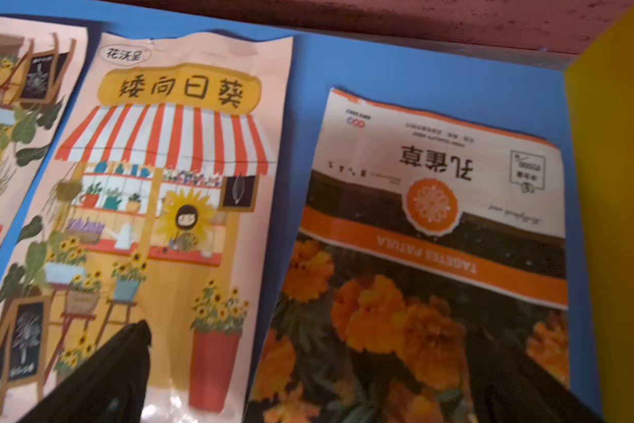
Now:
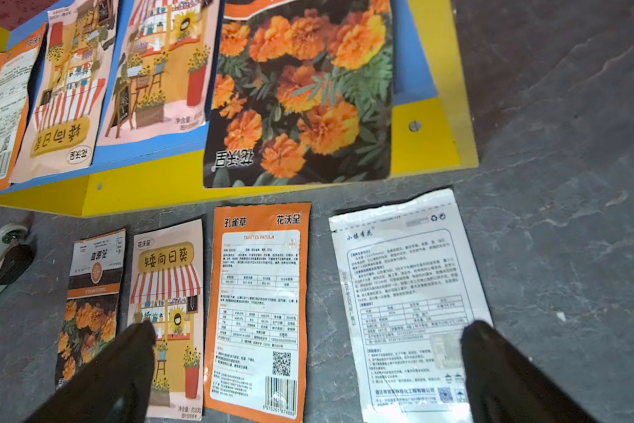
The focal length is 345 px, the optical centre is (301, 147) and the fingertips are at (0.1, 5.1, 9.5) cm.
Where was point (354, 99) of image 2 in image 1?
out of view
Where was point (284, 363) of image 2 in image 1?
out of view
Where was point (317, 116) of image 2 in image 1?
out of view
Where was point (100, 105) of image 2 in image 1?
out of view
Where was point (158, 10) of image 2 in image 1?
[135, 170]
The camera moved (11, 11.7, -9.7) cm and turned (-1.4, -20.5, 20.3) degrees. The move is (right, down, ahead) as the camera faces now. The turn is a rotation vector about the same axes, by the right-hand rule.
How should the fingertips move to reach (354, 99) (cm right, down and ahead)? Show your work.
Same point in image 1: out of view, so can't triangulate
Estimated depth ≈ 16.5 cm
Right of the camera ≈ 2.6 cm
Down from the camera ≈ -2.1 cm
Offset = (right, down, depth) − fingertips = (2.6, -2.1, 16.5) − (0.1, 5.1, 9.5) = (2.5, -7.2, 7.0) cm
Between the fingers? no
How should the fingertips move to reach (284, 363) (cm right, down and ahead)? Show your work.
Same point in image 1: out of view, so can't triangulate
Estimated depth ≈ 29.3 cm
Right of the camera ≈ -1.4 cm
Down from the camera ≈ 17.1 cm
Offset = (right, down, depth) − fingertips = (-1.4, 17.1, 29.3) − (0.1, 5.1, 9.5) = (-1.5, 12.0, 19.8) cm
Between the fingers? no
